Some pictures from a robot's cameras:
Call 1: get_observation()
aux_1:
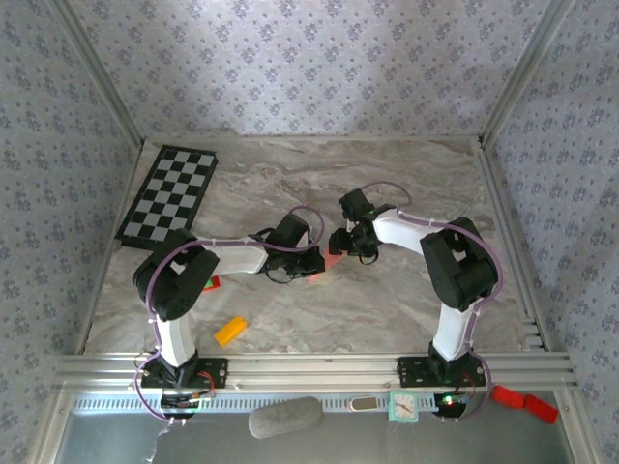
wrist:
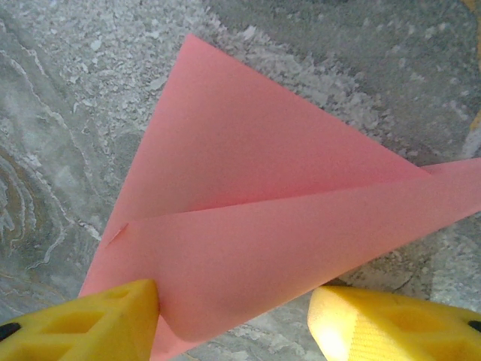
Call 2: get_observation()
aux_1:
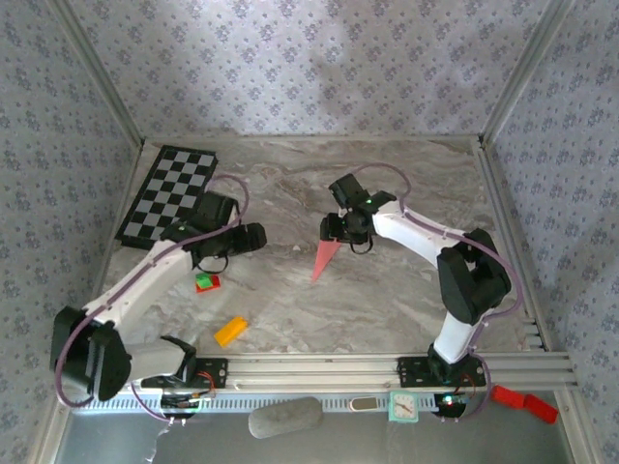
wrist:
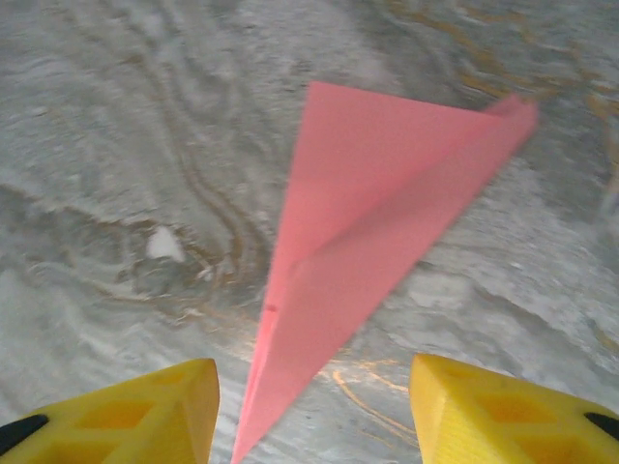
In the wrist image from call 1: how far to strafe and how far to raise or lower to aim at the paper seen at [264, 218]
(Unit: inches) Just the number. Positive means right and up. [0.2, 1.1]
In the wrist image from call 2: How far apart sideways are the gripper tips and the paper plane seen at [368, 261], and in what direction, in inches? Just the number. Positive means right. 0.9
